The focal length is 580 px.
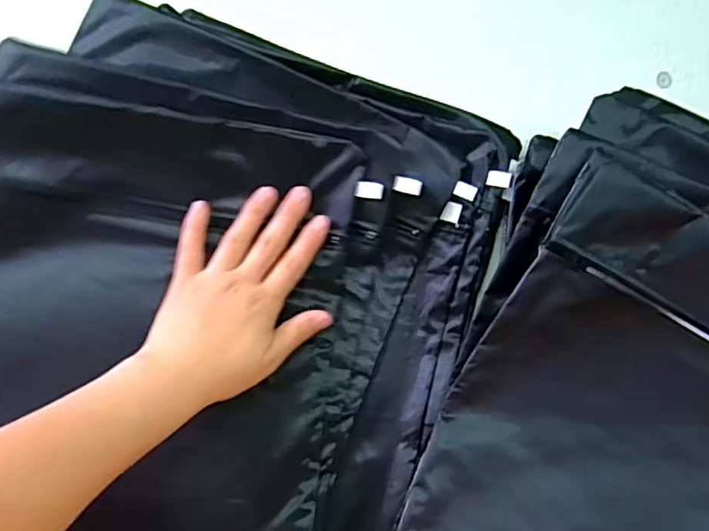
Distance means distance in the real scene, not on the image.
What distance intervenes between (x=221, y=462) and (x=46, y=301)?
6.36 inches

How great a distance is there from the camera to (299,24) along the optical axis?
451 mm

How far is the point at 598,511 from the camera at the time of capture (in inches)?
15.83

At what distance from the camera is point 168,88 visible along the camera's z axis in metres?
0.40

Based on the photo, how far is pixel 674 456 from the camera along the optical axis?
1.370 feet

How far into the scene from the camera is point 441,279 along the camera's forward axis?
0.43 meters

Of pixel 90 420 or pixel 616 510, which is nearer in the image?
pixel 90 420

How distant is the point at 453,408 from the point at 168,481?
0.665 ft

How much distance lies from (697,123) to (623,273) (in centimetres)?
12.6

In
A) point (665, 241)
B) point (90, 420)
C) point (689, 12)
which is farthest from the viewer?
point (689, 12)

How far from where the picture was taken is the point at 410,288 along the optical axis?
43.1cm

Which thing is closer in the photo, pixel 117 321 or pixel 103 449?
pixel 103 449

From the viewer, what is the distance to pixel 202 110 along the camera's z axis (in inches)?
15.89

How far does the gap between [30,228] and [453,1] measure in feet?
1.18

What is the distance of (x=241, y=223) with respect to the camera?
0.41 meters

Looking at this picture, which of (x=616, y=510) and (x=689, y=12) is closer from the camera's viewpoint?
(x=616, y=510)

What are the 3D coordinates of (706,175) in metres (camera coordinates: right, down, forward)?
(0.245, -0.062, 0.400)

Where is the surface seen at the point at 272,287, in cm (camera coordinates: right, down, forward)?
(-5.6, 1.6, 39.7)

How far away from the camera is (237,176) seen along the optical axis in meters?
0.41

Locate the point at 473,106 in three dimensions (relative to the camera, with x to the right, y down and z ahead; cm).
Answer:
(9.3, -12.4, 45.9)

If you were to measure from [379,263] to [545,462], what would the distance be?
0.610 feet

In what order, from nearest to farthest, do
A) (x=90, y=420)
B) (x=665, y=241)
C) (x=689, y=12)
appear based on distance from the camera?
(x=90, y=420) < (x=665, y=241) < (x=689, y=12)

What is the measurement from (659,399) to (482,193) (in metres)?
0.20
